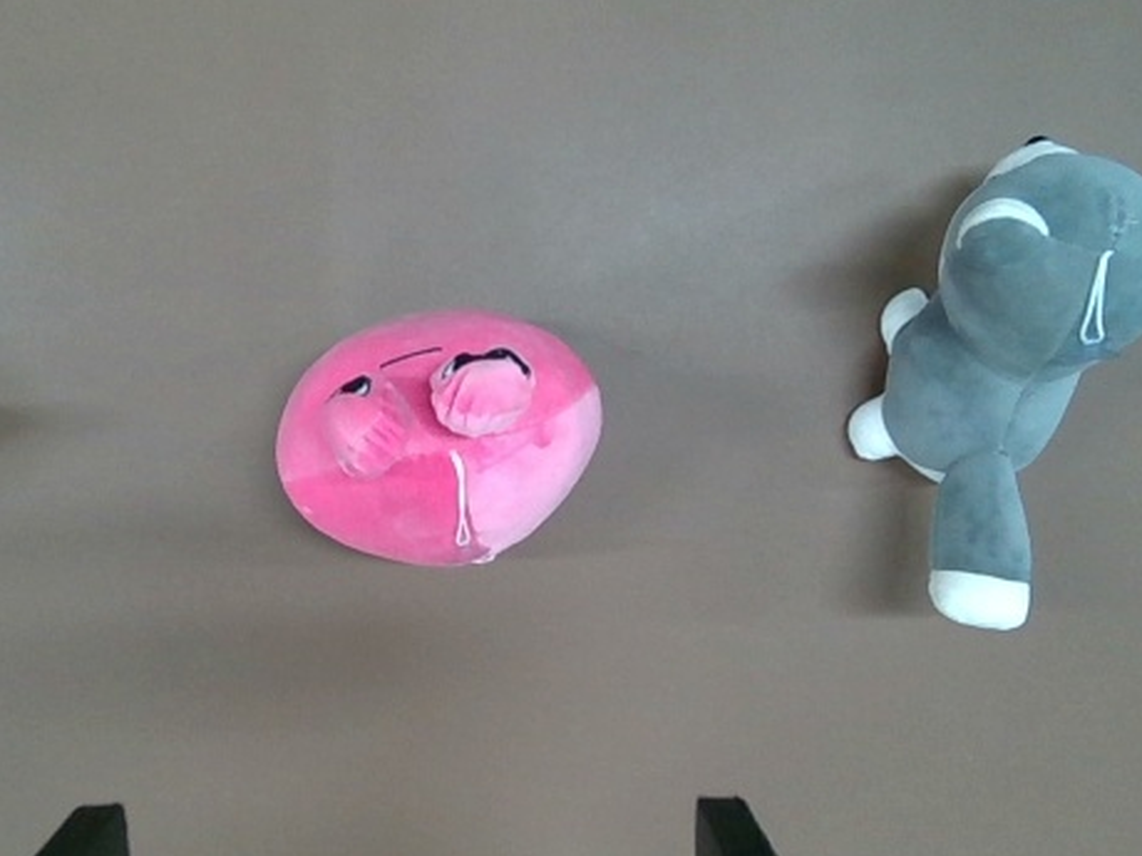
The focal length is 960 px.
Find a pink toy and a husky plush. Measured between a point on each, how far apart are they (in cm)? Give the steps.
Pink toy: pixel (440, 428), depth: about 48.6 cm
Husky plush: pixel (1063, 254), depth: about 47.1 cm
Offset across the image: about 32.0 cm
Depth offset = 48.6 - 47.1 = 1.5 cm
Total distance = sqrt(offset across the image^2 + depth offset^2) = sqrt(32.0^2 + 1.5^2) = 32.0 cm
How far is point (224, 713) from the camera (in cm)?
67.5
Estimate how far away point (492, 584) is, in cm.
65.7
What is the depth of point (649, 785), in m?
0.672
